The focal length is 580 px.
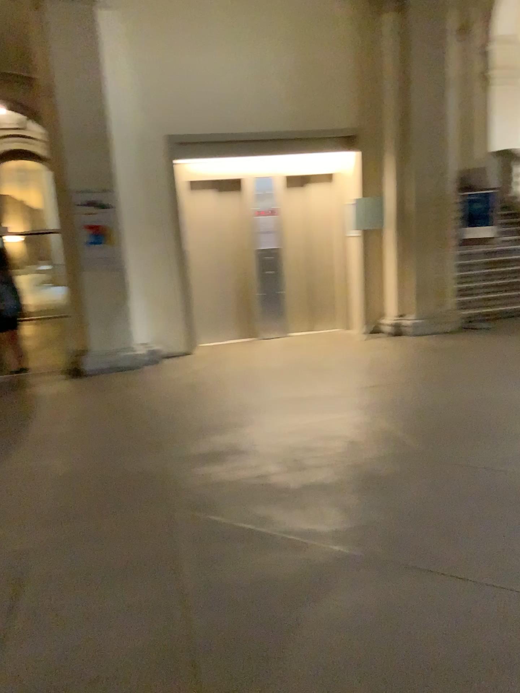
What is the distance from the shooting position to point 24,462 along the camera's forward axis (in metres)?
4.05

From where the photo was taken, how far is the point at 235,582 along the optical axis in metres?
2.56

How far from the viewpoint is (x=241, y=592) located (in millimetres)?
2479

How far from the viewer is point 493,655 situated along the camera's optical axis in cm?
206

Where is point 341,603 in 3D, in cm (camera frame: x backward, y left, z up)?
(-237, -34, -109)

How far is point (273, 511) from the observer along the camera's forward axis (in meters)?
3.17

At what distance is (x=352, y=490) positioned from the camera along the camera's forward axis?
3354 millimetres

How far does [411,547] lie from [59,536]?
1806 mm

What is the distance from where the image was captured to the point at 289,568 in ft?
8.63

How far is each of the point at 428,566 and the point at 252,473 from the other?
1.37 metres

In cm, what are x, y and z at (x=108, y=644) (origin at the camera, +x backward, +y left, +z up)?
(-223, 58, -118)

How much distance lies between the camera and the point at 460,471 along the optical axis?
11.4ft

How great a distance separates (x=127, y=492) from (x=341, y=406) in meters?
2.07

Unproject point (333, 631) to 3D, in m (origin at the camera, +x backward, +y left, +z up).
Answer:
(-2.22, -0.29, -1.12)

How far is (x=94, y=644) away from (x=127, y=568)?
0.49 metres

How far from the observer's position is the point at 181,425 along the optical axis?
184 inches
